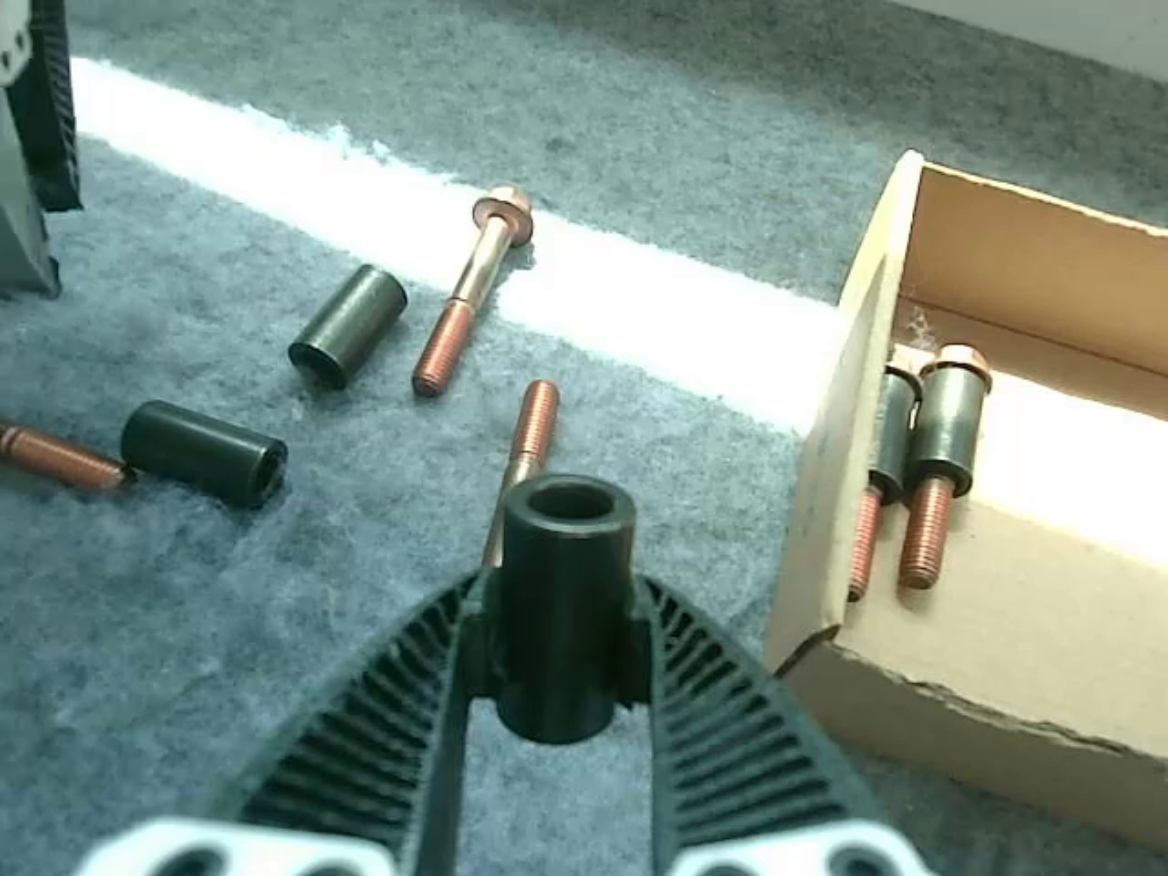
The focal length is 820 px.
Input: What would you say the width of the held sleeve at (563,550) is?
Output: Around 1.9cm
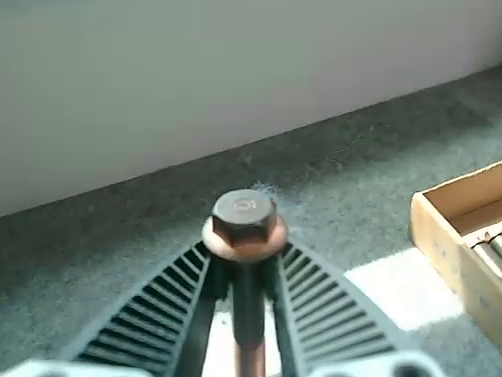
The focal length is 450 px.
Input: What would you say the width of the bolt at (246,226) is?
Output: Around 1.7cm
